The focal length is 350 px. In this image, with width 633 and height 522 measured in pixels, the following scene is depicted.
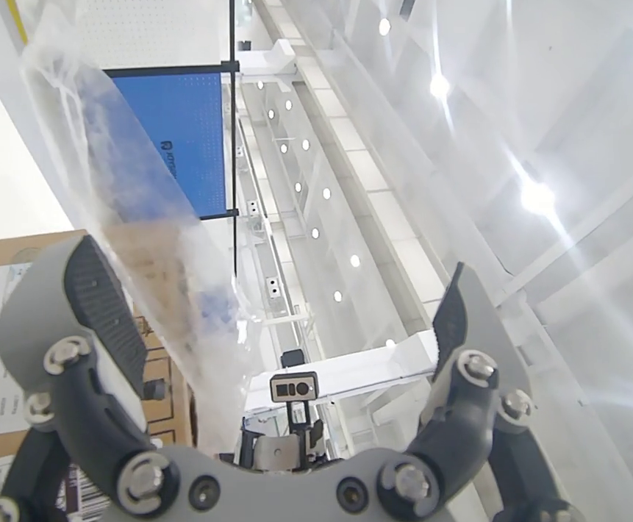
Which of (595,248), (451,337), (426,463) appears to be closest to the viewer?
(426,463)

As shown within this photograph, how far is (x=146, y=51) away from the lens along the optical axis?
1.970 metres

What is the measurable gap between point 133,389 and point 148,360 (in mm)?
116

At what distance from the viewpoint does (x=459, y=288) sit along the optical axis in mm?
112

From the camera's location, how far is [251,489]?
61 mm

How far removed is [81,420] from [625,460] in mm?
5840

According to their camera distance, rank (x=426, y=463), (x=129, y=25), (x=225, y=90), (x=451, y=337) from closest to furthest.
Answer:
(x=426, y=463) < (x=451, y=337) < (x=129, y=25) < (x=225, y=90)

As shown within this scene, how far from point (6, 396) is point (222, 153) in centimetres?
273.9

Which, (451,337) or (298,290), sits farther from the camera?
(298,290)

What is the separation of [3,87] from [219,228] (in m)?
2.115

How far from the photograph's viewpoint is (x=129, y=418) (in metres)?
0.071

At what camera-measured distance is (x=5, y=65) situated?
1.413m

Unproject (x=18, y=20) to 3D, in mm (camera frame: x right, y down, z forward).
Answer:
(-1540, -1249, 1530)

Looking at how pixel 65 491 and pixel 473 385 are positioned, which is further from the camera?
pixel 65 491

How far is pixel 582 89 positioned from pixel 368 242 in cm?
360.8

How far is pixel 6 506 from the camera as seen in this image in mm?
59

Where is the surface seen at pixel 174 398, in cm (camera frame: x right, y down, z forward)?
(-7.5, 7.3, 18.1)

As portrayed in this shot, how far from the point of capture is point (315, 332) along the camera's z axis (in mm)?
7082

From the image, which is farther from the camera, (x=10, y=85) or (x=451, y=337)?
(x=10, y=85)

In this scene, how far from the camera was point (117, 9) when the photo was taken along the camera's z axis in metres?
1.757

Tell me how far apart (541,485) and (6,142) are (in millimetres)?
448

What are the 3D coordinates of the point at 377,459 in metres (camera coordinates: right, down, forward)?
(0.011, 0.036, 0.067)

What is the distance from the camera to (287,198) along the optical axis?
794.7 cm
